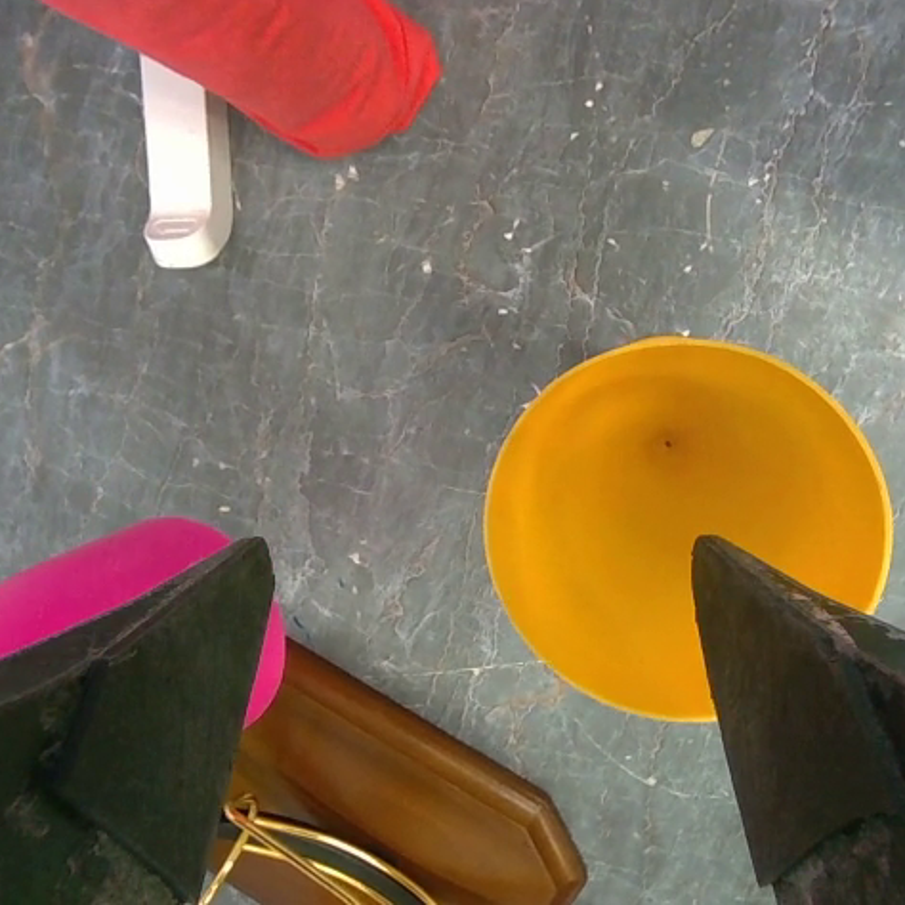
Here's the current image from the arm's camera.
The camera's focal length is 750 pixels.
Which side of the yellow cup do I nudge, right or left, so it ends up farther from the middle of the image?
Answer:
left
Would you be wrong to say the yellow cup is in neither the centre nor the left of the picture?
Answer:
no
